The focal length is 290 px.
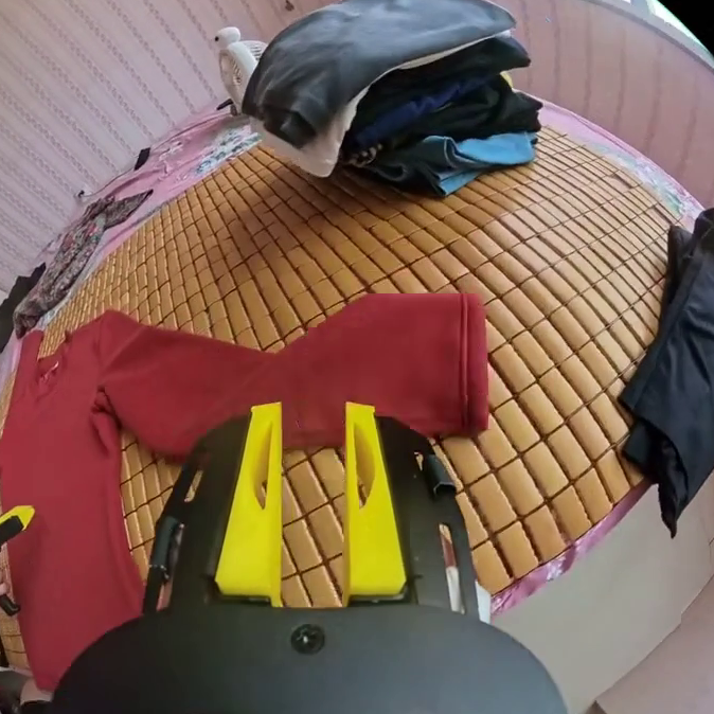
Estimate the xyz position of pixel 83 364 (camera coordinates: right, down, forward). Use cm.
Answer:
(-51.9, -0.7, 40.9)

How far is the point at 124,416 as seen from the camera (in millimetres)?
315

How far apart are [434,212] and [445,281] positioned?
0.120 m

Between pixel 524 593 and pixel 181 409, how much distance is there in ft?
1.275

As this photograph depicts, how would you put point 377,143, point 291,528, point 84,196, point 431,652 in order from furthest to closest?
1. point 84,196
2. point 377,143
3. point 291,528
4. point 431,652

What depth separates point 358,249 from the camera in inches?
14.14

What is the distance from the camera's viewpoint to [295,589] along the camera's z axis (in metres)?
0.194

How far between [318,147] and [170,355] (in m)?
0.313

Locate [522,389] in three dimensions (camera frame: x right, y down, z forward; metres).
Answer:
(0.145, 0.023, 0.238)

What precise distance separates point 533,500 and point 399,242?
0.988 feet

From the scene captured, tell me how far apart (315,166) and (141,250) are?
0.549 metres

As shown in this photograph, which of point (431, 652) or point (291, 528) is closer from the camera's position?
point (431, 652)

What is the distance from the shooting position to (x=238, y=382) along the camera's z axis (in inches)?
11.85

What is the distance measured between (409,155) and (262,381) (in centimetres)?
34.3

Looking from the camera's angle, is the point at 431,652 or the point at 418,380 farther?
the point at 418,380

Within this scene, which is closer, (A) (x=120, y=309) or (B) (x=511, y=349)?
(B) (x=511, y=349)

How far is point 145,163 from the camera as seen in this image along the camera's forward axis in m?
0.996

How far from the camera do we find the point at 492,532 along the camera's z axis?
0.190 meters

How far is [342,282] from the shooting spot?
339 mm

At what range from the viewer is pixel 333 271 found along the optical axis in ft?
1.152

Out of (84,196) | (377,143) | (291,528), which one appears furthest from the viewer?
(84,196)

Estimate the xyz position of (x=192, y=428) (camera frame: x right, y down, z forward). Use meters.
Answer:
(-0.182, 0.076, 0.286)

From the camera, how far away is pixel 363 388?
0.255 m
